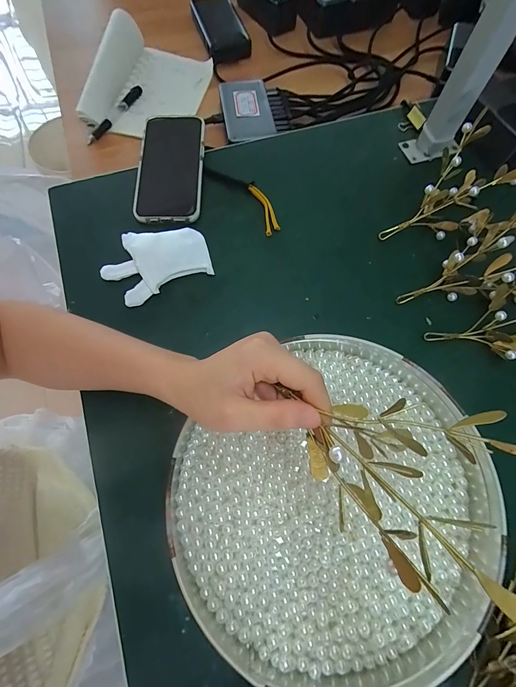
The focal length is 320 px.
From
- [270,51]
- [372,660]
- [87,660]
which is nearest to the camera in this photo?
[372,660]

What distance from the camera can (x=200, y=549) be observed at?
273 millimetres

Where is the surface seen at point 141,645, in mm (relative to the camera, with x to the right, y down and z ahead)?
(-97, 253, 271)

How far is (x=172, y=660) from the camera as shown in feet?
0.869

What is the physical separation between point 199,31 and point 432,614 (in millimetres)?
879

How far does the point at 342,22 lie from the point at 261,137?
0.349m

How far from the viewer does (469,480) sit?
0.302 m

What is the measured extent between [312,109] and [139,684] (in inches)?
27.50

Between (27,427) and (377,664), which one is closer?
(377,664)

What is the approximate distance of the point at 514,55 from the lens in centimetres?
62.4

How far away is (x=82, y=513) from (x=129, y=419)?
0.397 ft

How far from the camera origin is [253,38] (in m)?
0.562

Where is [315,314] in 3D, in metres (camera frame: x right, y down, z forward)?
(0.066, -0.034, 0.372)

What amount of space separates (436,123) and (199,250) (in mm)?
339

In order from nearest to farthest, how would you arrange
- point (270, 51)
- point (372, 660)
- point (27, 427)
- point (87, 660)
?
point (372, 660)
point (87, 660)
point (27, 427)
point (270, 51)

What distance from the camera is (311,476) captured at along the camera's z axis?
29.8 cm

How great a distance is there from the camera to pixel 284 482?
11.46 inches

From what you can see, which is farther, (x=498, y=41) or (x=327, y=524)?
(x=498, y=41)

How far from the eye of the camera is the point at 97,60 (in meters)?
0.479

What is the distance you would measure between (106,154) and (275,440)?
0.484 m

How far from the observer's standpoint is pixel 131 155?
48.8 centimetres

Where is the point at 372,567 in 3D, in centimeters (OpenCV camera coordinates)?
(9.8, 19.1, 27.6)

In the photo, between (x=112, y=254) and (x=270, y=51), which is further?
(x=270, y=51)
